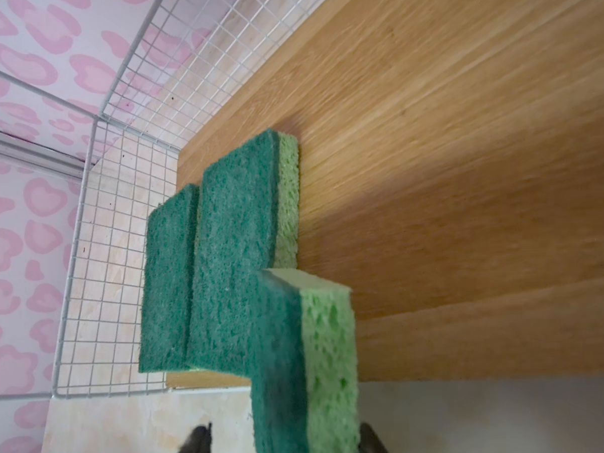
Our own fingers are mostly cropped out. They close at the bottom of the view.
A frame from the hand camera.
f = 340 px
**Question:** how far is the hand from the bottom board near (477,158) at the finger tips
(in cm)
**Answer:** About 10.7 cm straight-line.

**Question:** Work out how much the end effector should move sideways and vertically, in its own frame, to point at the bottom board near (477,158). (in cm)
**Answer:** It's 6.9 cm to the right and 6.3 cm up in the gripper's frame.

